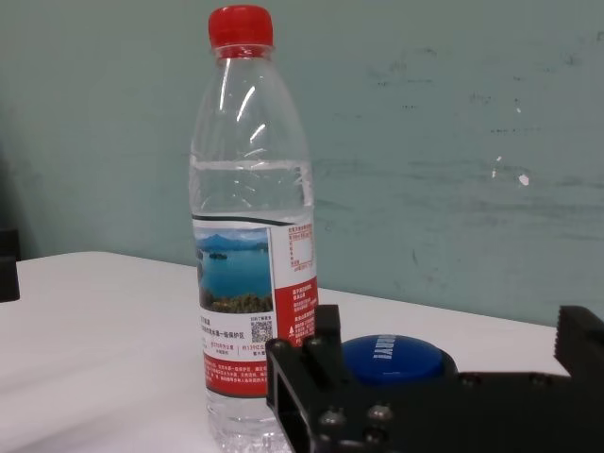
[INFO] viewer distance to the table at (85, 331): 21 in
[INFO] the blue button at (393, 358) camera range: 13 in
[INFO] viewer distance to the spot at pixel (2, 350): 19 in
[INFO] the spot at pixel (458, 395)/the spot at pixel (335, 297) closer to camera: the spot at pixel (458, 395)
